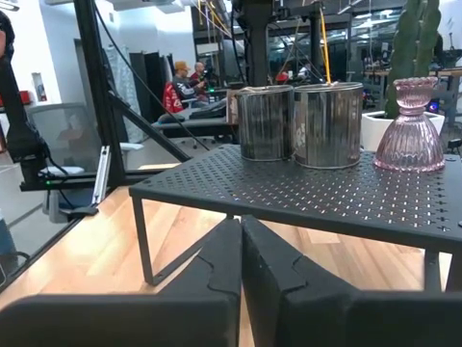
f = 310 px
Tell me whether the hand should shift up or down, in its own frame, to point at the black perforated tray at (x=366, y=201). down
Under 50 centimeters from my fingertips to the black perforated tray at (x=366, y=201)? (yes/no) yes
